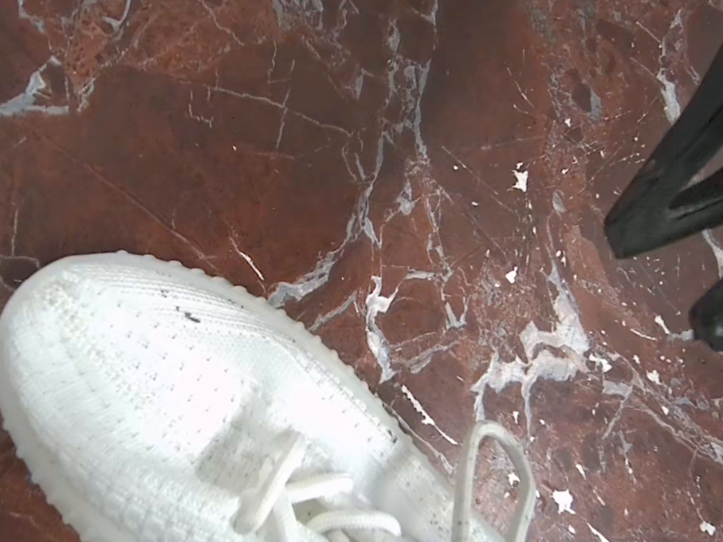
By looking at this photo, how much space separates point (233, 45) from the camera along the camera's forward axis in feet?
0.786

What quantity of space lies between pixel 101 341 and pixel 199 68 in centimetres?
12.6

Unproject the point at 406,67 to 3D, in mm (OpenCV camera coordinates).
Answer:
(19, -93, 278)

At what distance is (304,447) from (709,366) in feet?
0.794

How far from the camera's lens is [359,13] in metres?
0.276

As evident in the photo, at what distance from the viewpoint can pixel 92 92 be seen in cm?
20.6

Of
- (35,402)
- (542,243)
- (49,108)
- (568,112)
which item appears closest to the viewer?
(35,402)

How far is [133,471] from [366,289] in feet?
0.396

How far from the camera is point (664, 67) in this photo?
1.196 feet

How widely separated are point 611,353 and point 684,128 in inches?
6.19

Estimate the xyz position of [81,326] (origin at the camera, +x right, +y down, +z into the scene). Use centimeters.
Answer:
(-8.5, 1.6, 15.2)

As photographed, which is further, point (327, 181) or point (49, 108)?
point (327, 181)

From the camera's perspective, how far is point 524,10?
327 millimetres

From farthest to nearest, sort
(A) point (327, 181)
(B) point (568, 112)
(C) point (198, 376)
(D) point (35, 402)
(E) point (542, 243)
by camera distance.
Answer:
(B) point (568, 112) > (E) point (542, 243) > (A) point (327, 181) > (C) point (198, 376) > (D) point (35, 402)

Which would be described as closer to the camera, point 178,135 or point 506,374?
point 178,135

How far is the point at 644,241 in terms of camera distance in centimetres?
15.6

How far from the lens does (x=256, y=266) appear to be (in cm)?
21.3

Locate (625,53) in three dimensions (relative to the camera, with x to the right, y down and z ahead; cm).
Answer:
(15.3, -12.0, 35.3)

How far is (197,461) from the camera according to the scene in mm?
156

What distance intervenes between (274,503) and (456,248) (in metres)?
0.149

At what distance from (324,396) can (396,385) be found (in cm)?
5.4

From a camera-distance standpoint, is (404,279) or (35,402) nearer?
(35,402)

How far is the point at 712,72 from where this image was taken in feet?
0.467
